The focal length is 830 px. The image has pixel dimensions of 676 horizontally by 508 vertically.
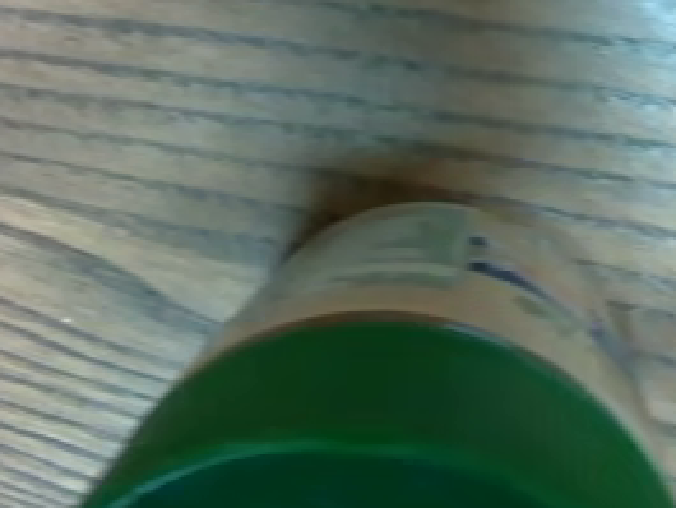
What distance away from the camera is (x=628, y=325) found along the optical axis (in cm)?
14.1

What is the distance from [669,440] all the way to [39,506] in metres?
0.127

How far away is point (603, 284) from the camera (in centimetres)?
14.0

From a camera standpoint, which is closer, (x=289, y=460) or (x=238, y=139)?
(x=289, y=460)

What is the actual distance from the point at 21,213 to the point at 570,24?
0.103m

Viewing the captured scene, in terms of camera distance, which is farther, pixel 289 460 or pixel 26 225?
pixel 26 225

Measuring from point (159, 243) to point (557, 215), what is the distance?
7.1 centimetres

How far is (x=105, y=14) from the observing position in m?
0.145

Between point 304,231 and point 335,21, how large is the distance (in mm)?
36

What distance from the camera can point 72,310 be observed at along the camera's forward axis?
0.530 feet

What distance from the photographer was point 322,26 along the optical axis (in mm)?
138

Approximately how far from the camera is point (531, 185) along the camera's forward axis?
0.451 ft

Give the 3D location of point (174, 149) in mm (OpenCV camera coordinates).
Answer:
(-28, -18, 149)

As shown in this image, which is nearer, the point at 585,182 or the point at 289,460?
the point at 289,460

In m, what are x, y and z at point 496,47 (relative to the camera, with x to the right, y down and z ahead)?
(0.026, -0.033, 0.133)

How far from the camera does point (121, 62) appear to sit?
0.480 ft

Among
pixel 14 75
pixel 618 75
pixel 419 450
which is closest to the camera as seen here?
pixel 419 450

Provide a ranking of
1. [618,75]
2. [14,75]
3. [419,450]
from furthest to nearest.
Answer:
1. [14,75]
2. [618,75]
3. [419,450]

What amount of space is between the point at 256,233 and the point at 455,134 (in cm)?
4.0

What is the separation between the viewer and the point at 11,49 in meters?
0.150

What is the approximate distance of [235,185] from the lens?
0.486ft

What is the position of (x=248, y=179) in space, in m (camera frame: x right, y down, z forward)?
(-0.015, -0.013, 0.147)
